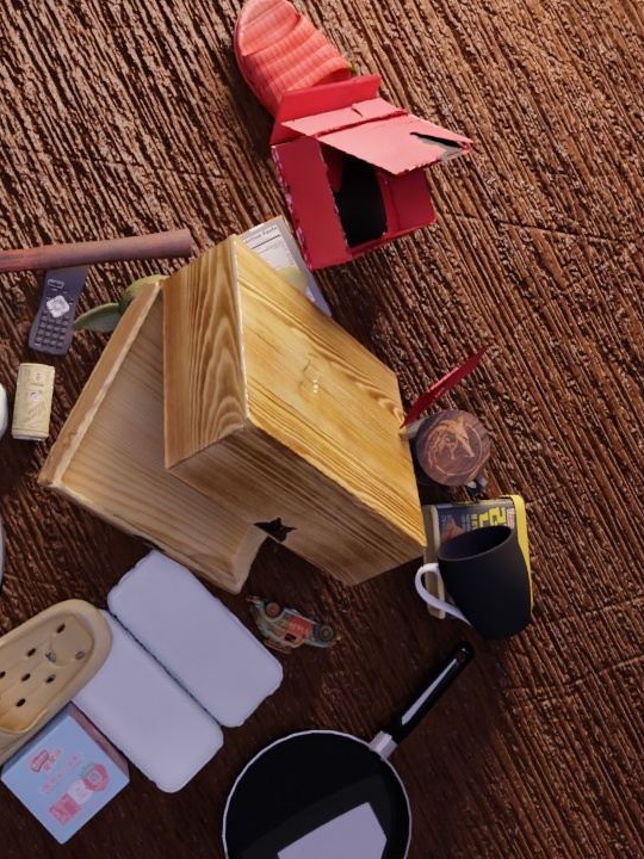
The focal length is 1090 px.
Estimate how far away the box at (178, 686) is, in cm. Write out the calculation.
Edge pixels: (110, 589), (244, 723)
Real span ~ 20.3 cm
Apparent span = sqrt((244 - 110)**2 + (723 - 589)**2) = 190 px
Distance from the camera = focal length * real span / apparent span = 1090 * 20.3 / 190 = 116.5 cm
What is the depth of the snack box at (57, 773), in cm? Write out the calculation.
Edge pixels: (28, 810), (105, 737)
Real span ~ 10.9 cm
Apparent span = sqrt((105 - 28)**2 + (810 - 737)**2) = 106 px
Distance from the camera = focal length * real span / apparent span = 1090 * 10.9 / 106 = 112.1 cm
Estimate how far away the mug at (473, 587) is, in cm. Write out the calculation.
Edge pixels: (414, 582), (530, 582)
Real span ~ 12.0 cm
Apparent span = 530 - 414 = 116 px
Distance from the camera = focal length * real span / apparent span = 1090 * 12.0 / 116 = 112.8 cm
